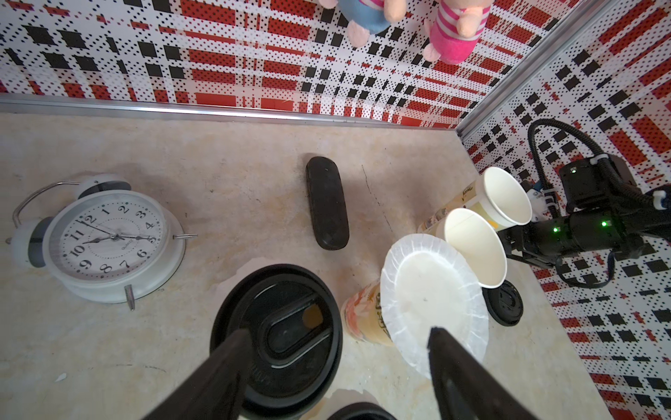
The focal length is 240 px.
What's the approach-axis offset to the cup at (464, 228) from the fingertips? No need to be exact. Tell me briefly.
Something like 0.20 meters.
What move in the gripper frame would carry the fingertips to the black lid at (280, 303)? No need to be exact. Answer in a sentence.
Move 0.04 meters left, 0.04 meters down and 0.05 meters forward.
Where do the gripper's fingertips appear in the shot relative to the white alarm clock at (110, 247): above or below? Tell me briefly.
In the shot, the gripper's fingertips are below the white alarm clock at (110, 247).
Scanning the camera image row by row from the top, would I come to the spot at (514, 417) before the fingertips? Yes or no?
No.
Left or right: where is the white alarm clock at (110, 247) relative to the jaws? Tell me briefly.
Left for the white alarm clock at (110, 247).
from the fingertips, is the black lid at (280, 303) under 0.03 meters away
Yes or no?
No.
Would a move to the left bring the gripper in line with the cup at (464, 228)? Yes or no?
No.
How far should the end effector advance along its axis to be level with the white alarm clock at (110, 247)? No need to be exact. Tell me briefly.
Close to 0.14 meters.
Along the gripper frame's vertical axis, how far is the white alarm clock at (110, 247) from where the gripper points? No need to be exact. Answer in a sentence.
It's 0.06 meters down.
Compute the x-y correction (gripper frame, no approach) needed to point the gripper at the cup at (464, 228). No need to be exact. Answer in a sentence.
In the gripper frame, pointing the fingers straight at the cup at (464, 228) calls for a shift of 0.17 meters right and 0.08 meters down.
